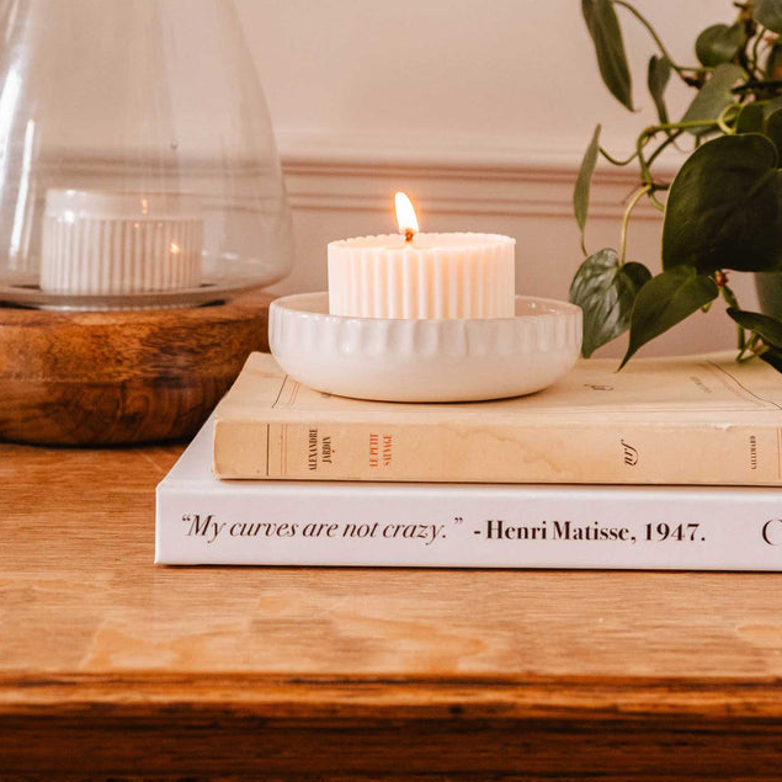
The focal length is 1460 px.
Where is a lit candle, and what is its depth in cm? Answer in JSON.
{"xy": [421, 274], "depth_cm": 50.0}
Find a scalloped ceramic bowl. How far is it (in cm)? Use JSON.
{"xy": [425, 351], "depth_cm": 48.2}
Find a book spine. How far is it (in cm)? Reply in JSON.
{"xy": [542, 455], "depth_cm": 46.6}
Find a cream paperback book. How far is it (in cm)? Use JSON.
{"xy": [551, 429], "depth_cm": 46.8}
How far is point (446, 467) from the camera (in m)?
0.466
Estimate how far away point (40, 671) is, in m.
0.392
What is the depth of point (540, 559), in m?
0.465
